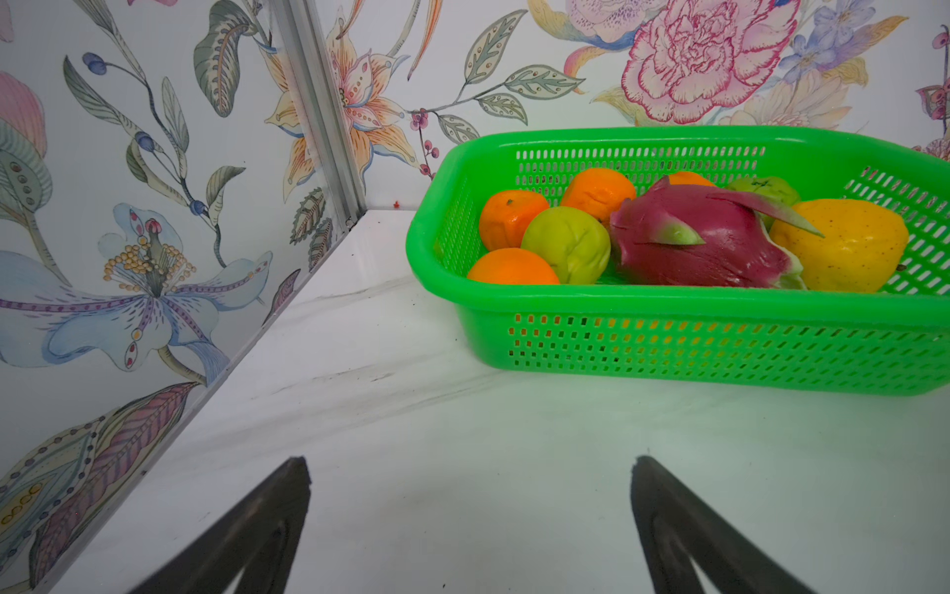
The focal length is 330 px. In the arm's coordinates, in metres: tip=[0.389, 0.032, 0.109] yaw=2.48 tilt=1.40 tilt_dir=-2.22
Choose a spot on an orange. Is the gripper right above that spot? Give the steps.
Orange: pixel (509, 211)
Spot straight below the gripper: (481, 592)
Gap right in the picture ≈ 0.040 m
Gap up in the picture ≈ 0.260 m
Picture right, in the arm's axes = (cos(yaw), sin(yaw)) = (cos(2.48), sin(2.48)) = (-0.789, 0.614)
Picture up, in the arm's axes = (-sin(yaw), cos(yaw)) = (-0.614, -0.789)
Move = gap right × picture right + gap up × picture up = 0.040 × (-0.789, 0.614) + 0.260 × (-0.614, -0.789) = (-0.191, -0.181) m
Target = tip + move = (0.389, 0.032) + (-0.191, -0.181) = (0.198, -0.149) m
Length of the move = √((-0.191)² + (-0.181)²) = 0.263 m
Lined up (within 0.02 m)? 0.263 ≥ 0.02, so no
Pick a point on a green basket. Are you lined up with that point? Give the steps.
Green basket: pixel (753, 337)
Spot straight below the gripper: (481, 592)
Gap right in the picture ≈ 0.152 m
Gap up in the picture ≈ 0.083 m
Picture right, in the arm's axes = (cos(yaw), sin(yaw)) = (cos(2.48), sin(2.48)) = (-0.789, 0.614)
Picture up, in the arm's axes = (-sin(yaw), cos(yaw)) = (-0.614, -0.789)
Move = gap right × picture right + gap up × picture up = 0.152 × (-0.789, 0.614) + 0.083 × (-0.614, -0.789) = (-0.171, 0.028) m
Target = tip + move = (0.389, 0.032) + (-0.171, 0.028) = (0.218, 0.060) m
Length of the move = √((-0.171)² + 0.028²) = 0.173 m
Lined up (within 0.02 m)? 0.173 ≥ 0.02, so no
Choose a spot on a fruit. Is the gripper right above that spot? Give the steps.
Fruit: pixel (565, 236)
Spot straight below the gripper: (481, 592)
Gap right in the picture ≈ 0.075 m
Gap up in the picture ≈ 0.188 m
Picture right, in the arm's axes = (cos(yaw), sin(yaw)) = (cos(2.48), sin(2.48)) = (-0.789, 0.614)
Picture up, in the arm's axes = (-sin(yaw), cos(yaw)) = (-0.614, -0.789)
Move = gap right × picture right + gap up × picture up = 0.075 × (-0.789, 0.614) + 0.188 × (-0.614, -0.789) = (-0.175, -0.102) m
Target = tip + move = (0.389, 0.032) + (-0.175, -0.102) = (0.214, -0.070) m
Length of the move = √((-0.175)² + (-0.102)²) = 0.203 m
Lined up (within 0.02 m)? 0.203 ≥ 0.02, so no
